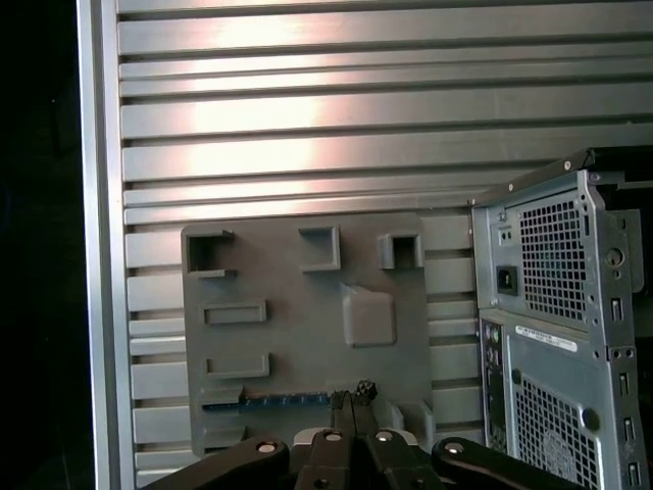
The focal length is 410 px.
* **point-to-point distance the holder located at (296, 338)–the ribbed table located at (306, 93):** 225 mm
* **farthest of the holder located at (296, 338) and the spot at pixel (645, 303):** the holder located at (296, 338)
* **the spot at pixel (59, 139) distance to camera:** 1142 mm
